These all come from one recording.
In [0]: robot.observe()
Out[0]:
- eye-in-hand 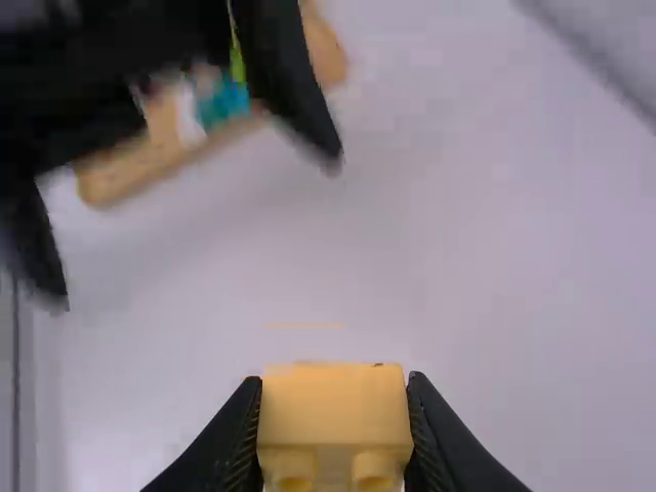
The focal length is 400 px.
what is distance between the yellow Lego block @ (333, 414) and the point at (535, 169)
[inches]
~14.2 inches
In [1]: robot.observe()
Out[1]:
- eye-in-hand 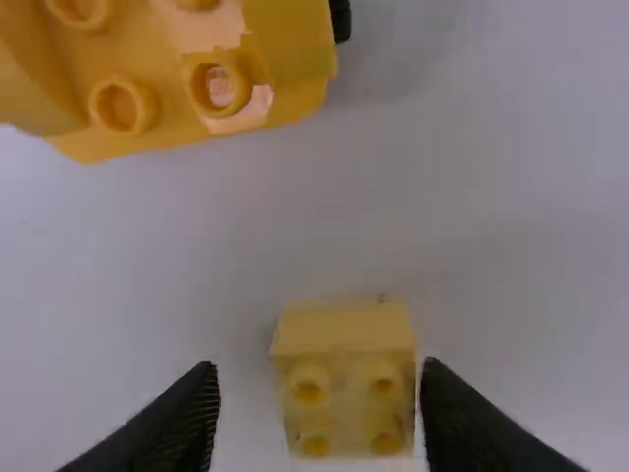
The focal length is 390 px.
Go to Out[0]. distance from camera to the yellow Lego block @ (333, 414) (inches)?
~3.1 inches
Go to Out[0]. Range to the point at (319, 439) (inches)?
~3.0 inches
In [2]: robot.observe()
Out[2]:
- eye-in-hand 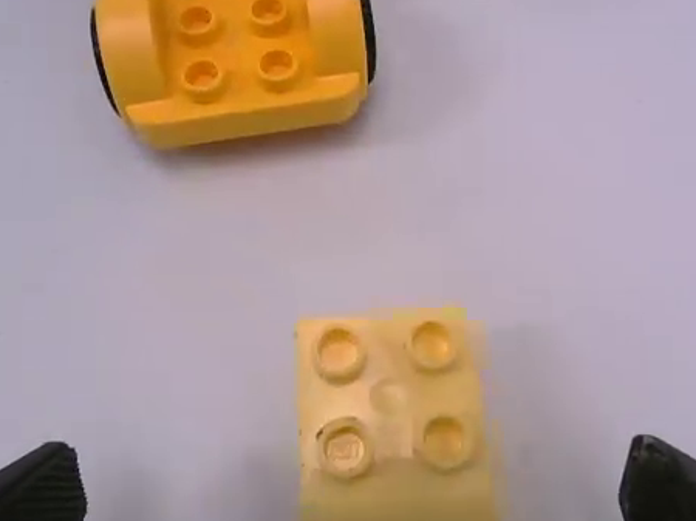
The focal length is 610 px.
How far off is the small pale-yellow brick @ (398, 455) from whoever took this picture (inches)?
~3.8 inches
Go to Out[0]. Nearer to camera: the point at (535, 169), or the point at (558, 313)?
The point at (558, 313)
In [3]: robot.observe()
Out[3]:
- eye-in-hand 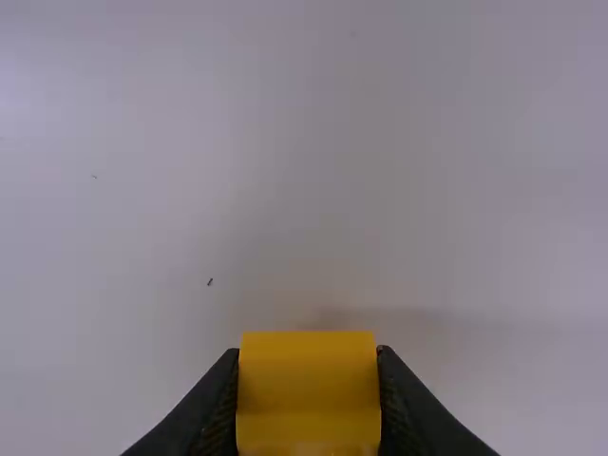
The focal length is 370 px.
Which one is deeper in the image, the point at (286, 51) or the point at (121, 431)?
The point at (121, 431)
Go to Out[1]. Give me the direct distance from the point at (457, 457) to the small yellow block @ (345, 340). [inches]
~1.2 inches
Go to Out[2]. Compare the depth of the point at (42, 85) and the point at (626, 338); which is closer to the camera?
The point at (626, 338)
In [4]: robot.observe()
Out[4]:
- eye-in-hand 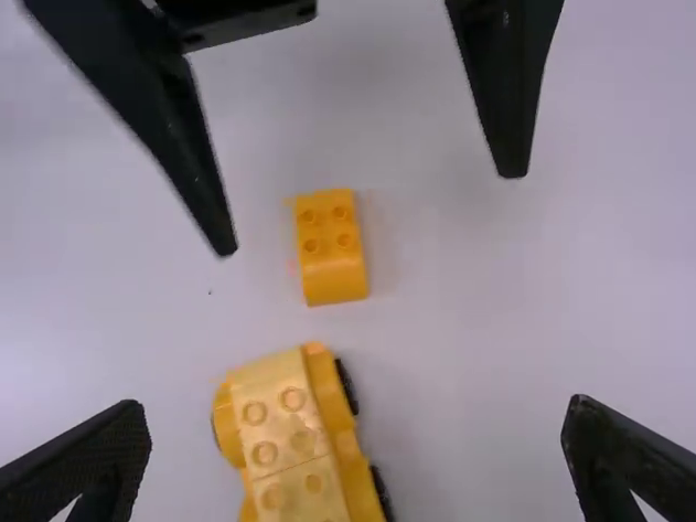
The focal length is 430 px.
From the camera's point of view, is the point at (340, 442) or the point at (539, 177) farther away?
The point at (539, 177)
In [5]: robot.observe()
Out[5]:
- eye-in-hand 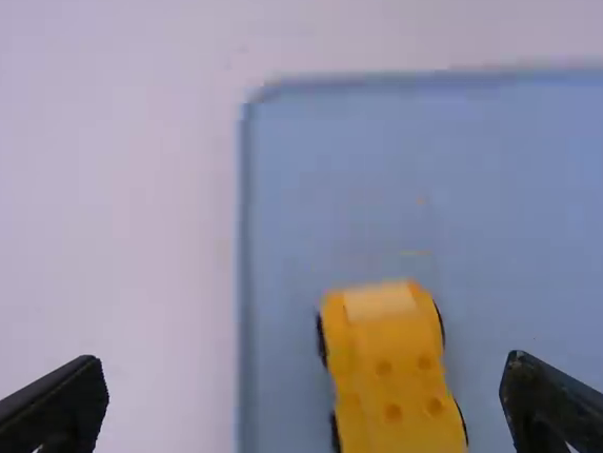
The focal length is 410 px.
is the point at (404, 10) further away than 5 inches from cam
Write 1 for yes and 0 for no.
1
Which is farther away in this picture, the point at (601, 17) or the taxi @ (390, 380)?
The point at (601, 17)
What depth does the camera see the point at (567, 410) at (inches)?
~2.8 inches
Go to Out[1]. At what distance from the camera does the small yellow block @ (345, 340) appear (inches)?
~3.4 inches
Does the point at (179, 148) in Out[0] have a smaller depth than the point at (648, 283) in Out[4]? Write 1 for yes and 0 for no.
0
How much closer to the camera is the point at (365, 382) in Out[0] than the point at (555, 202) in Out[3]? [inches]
0.8 inches
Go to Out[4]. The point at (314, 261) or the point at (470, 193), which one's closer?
The point at (314, 261)
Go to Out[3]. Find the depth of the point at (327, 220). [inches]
~4.2 inches
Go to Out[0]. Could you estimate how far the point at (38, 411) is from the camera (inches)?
~16.4 inches
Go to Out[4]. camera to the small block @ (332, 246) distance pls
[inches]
~8.3 inches
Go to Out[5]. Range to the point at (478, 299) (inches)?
~9.1 inches
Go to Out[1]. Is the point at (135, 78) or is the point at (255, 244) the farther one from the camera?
The point at (255, 244)
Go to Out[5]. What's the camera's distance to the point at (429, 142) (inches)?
~10.3 inches
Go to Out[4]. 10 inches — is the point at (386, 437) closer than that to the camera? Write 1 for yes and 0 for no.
1
